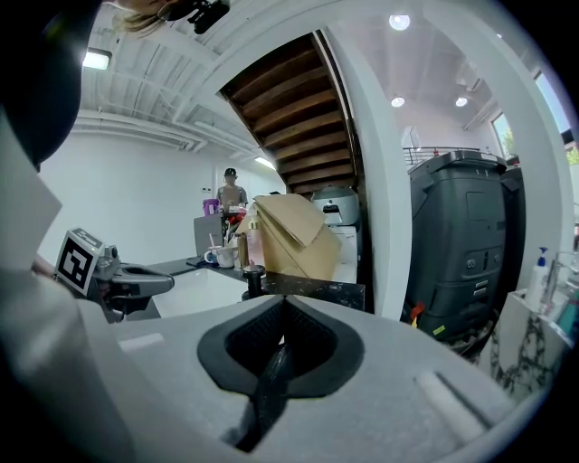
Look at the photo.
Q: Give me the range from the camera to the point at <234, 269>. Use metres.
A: 0.587 metres.
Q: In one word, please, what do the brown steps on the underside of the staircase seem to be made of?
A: Wood
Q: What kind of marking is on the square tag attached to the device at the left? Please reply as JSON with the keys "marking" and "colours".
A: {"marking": "blocky square marker pattern", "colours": ["black", "white"]}
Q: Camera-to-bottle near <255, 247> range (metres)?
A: 0.497 metres.
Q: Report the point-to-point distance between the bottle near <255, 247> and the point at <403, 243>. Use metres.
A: 0.594 metres.
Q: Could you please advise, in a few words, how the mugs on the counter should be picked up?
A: Gently, by the handle, keeping them upright.
